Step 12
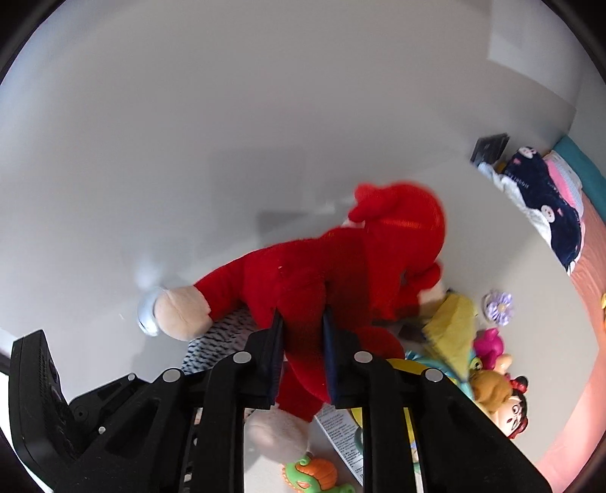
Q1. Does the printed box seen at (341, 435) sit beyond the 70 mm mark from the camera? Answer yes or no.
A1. Yes

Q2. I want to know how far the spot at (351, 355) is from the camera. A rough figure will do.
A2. 80 mm

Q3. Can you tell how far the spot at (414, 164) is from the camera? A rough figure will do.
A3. 313 mm

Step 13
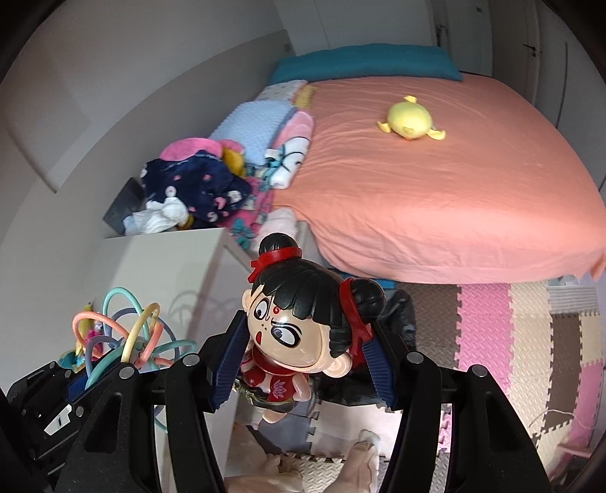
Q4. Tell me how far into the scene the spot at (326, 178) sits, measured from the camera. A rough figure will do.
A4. 723 mm

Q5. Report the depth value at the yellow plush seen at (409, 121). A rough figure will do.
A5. 671 mm

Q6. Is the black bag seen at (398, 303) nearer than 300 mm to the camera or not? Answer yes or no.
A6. No

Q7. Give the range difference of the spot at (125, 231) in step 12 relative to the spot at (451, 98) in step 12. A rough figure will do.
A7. -34 mm

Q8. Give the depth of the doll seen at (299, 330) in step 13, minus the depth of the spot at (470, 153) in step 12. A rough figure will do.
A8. -264 mm

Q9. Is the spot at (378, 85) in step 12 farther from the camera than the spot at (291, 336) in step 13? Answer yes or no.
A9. Yes

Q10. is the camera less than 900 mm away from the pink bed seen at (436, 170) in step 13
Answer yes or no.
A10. Yes

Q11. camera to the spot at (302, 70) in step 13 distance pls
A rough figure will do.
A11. 1248 mm

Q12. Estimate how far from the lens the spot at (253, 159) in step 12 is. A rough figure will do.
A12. 207 mm

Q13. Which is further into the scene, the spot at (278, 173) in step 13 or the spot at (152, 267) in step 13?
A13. The spot at (278, 173) in step 13

